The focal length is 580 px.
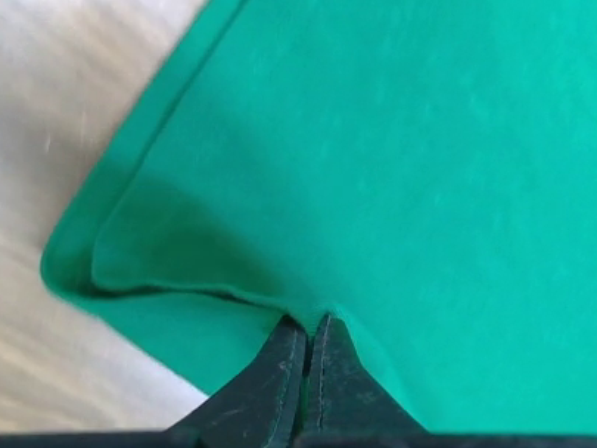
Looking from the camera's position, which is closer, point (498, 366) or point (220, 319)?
point (220, 319)

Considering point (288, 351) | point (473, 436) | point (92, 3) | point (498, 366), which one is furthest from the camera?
point (498, 366)

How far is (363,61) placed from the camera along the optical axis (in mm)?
205

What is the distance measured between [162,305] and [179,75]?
0.256 feet

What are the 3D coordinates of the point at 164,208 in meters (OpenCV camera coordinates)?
(-0.045, -0.005, 0.198)

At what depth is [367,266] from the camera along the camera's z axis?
0.753ft

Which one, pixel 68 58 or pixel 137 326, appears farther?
pixel 137 326

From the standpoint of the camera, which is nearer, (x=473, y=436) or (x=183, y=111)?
(x=473, y=436)

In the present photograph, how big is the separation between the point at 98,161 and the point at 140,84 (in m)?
0.027

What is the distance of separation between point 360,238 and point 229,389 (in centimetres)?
13.7

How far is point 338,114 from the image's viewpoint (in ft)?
0.681

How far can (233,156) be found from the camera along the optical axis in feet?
0.655

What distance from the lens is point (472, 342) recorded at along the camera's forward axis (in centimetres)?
26.0

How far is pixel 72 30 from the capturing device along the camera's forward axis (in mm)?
175

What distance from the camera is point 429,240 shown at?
23.6cm

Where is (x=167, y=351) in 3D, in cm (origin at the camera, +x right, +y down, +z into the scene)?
(-4.8, 4.7, 21.1)

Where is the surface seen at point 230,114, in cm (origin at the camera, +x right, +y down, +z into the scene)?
(-2.2, -3.6, 19.5)

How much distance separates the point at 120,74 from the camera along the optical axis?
182 mm

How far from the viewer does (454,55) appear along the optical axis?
0.708 feet

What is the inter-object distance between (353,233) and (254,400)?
5.46 inches

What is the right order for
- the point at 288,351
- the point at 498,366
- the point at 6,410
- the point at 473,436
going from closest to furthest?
the point at 473,436 → the point at 288,351 → the point at 6,410 → the point at 498,366

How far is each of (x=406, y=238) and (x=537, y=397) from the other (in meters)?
0.128

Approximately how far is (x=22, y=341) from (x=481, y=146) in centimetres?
18.3
